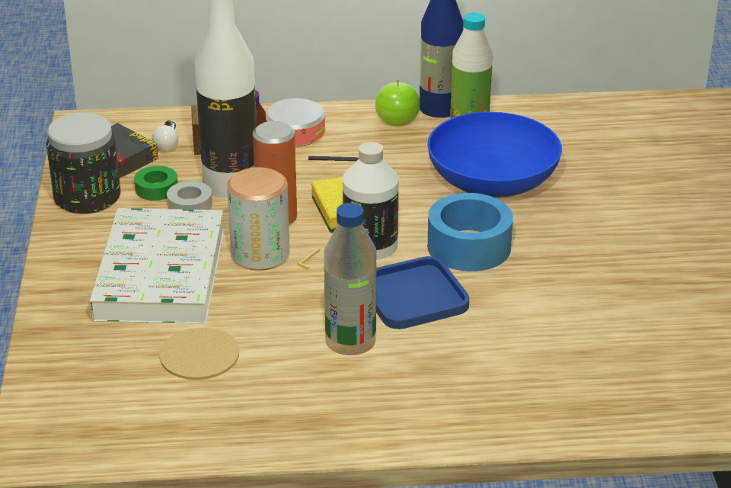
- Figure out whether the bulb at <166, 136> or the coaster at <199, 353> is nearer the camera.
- The nearer one is the coaster.
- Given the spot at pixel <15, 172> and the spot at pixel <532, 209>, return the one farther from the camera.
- That's the spot at pixel <15, 172>.
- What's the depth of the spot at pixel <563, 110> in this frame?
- Somewhere near 7.4 feet.
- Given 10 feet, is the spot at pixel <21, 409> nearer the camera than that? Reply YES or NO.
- YES
